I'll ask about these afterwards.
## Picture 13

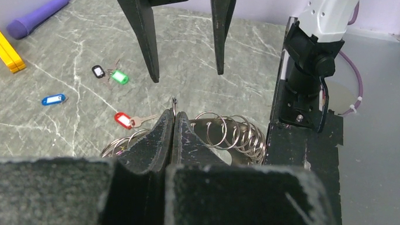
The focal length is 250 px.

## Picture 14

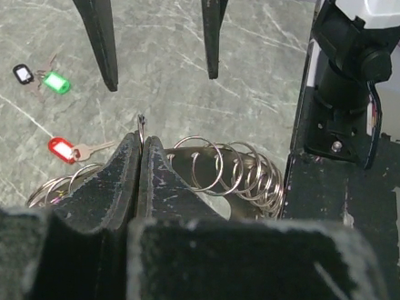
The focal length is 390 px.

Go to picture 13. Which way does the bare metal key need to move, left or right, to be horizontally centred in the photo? Right
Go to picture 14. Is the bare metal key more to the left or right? Left
